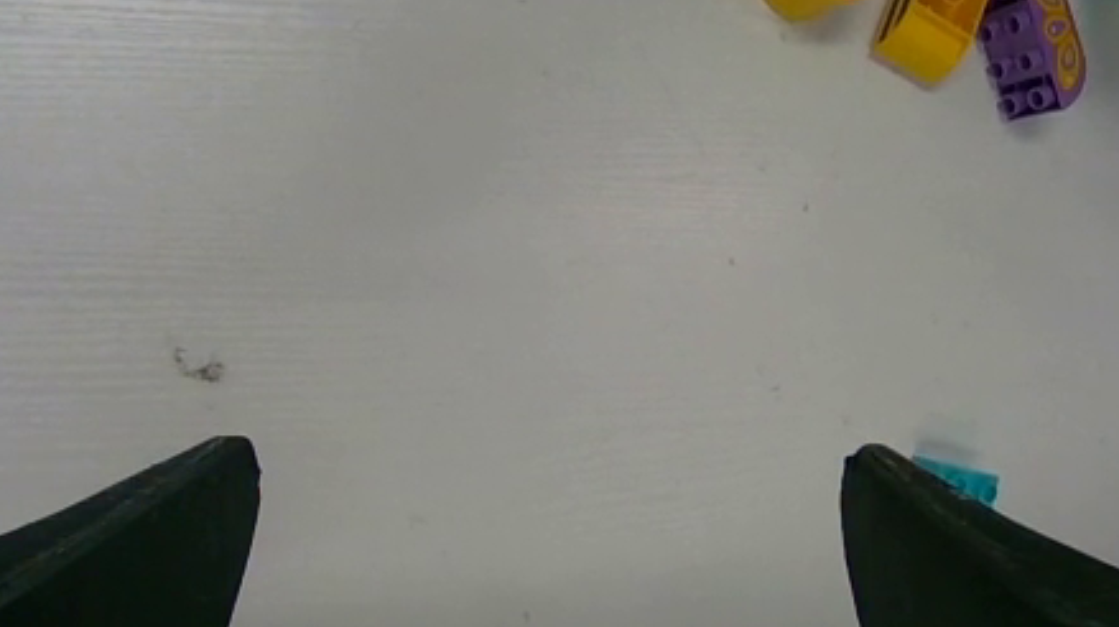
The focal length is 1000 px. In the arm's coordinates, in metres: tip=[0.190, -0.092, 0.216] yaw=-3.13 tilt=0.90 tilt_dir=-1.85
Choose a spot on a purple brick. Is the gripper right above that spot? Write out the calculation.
Purple brick: at (1033, 49)
Going straight down, the gripper lands at: (358, 375)
Offset right in the image ≈ 0.263 m
Offset up in the image ≈ 0.128 m
Image right, in the arm's axes = (cos(yaw), sin(yaw)) = (cos(-3.13), sin(-3.13)) = (-1.000, -0.012)
Image up, in the arm's axes = (-sin(yaw), cos(yaw)) = (0.012, -1.000)
Move = offset right × image right + offset up × image up = 0.263 × (-1.000, -0.012) + 0.128 × (0.012, -1.000) = (-0.261, -0.131) m
Goal = tip + move = (0.190, -0.092) + (-0.261, -0.131) = (-0.071, -0.223) m
Length of the move = √((-0.261)² + (-0.131)²) = 0.292 m
Lined up (within 0.02 m)? 0.292 ≥ 0.02, so no
